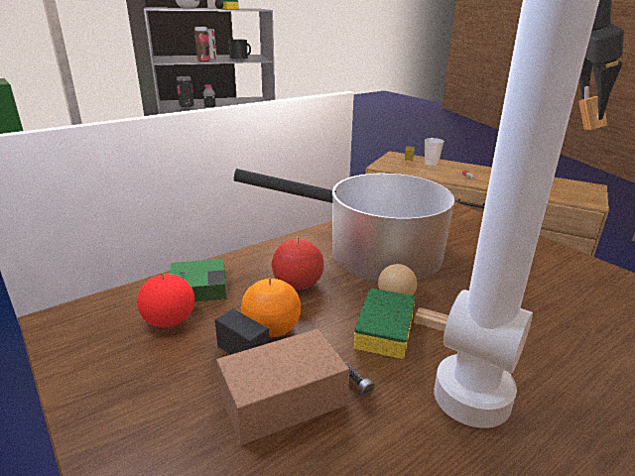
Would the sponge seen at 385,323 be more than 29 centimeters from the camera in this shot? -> yes
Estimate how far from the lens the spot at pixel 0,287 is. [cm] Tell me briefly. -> 205.4 centimeters, roughly.
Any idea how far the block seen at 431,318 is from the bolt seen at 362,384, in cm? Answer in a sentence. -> I get 16.3 centimeters.
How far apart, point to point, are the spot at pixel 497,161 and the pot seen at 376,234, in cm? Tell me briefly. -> approx 32.8 centimeters
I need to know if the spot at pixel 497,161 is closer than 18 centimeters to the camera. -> no
